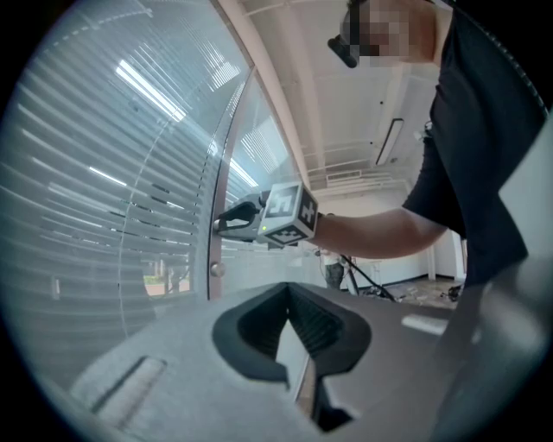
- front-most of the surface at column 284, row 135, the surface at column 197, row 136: The surface at column 197, row 136
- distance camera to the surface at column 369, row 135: 2.48 m
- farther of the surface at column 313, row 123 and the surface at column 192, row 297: The surface at column 313, row 123
